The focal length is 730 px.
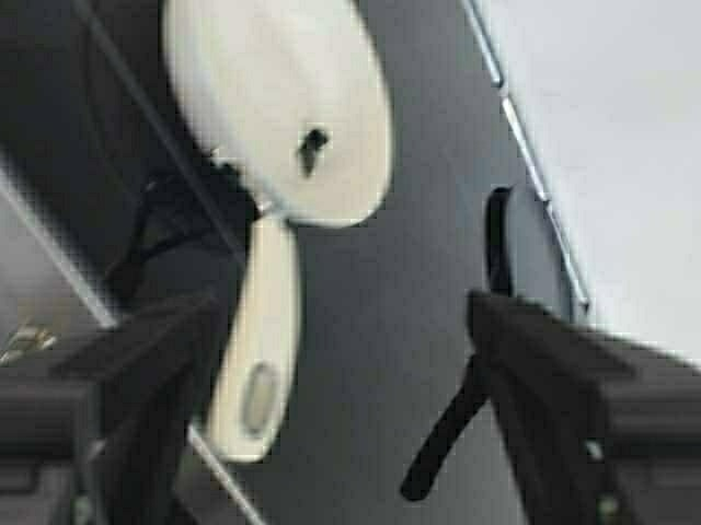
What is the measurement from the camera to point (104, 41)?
32.1 cm

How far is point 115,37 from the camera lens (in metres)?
0.33

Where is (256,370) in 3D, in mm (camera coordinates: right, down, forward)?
(-37, 33, 281)

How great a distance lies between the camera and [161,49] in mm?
351

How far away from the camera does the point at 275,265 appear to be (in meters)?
0.31

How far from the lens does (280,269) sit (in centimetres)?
31.0

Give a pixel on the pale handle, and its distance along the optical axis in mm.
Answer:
(254, 351), 280 mm

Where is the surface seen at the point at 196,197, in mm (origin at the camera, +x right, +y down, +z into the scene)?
(-76, -42, 354)

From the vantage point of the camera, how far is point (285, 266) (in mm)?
314

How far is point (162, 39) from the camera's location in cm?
35.3

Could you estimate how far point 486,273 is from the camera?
0.63m
